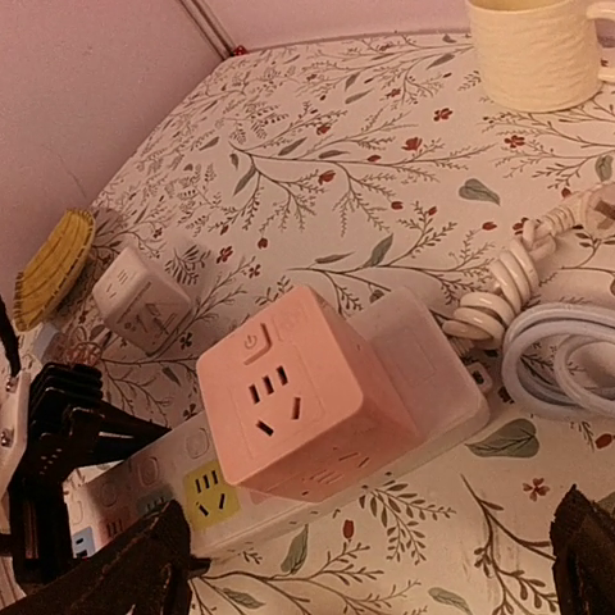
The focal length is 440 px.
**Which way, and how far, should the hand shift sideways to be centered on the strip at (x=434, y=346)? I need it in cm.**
2.9 cm right to line up with the strip at (x=434, y=346).

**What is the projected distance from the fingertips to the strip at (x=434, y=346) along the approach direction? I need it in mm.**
Looks like 98 mm.

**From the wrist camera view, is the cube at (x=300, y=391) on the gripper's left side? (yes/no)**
yes

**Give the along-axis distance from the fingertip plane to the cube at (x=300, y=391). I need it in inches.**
Still 2.0 in.

